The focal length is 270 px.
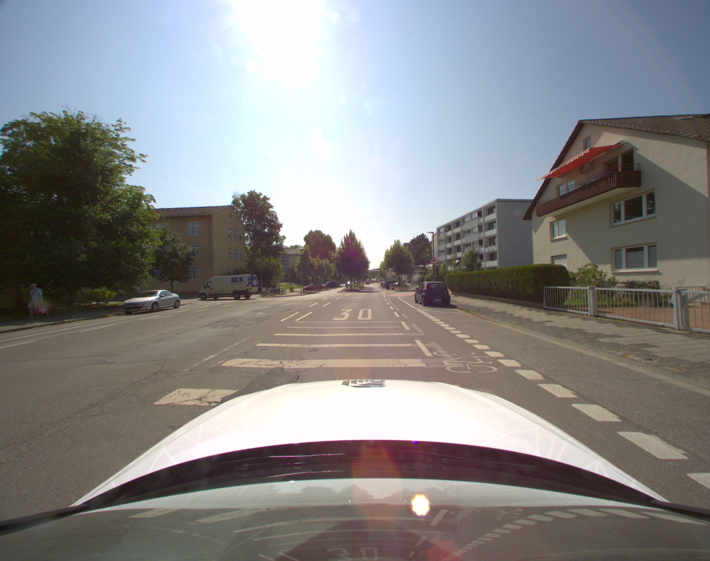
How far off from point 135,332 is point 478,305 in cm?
1532

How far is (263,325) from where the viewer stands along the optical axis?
941cm

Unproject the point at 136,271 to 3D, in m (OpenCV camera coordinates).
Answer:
(-16.41, -0.56, 19.51)

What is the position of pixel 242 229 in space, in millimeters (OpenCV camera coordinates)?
(-23427, -9711, 52858)

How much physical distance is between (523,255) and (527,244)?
1996 mm

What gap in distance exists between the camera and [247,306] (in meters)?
18.0

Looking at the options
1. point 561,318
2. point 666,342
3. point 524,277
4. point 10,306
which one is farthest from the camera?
point 10,306

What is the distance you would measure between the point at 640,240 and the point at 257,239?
5357 centimetres

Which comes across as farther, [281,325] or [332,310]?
[332,310]

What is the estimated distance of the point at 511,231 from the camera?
44.2m

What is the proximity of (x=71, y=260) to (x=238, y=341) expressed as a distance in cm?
1619

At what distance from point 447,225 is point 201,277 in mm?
51365

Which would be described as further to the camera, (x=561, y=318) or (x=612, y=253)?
(x=612, y=253)

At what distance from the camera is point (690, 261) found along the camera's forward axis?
12.3 m

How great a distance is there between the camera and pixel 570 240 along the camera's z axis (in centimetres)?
1965

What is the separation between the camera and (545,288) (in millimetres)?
11809

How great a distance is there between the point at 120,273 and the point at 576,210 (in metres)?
32.7

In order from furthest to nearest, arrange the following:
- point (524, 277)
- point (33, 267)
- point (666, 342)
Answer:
point (33, 267)
point (524, 277)
point (666, 342)

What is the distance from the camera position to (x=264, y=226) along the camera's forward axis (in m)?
54.7

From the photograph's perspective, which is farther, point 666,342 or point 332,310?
point 332,310

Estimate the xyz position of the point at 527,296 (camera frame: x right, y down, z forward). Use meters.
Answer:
(8.04, 0.83, 12.79)

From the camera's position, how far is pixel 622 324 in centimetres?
768

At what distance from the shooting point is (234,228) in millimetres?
49564
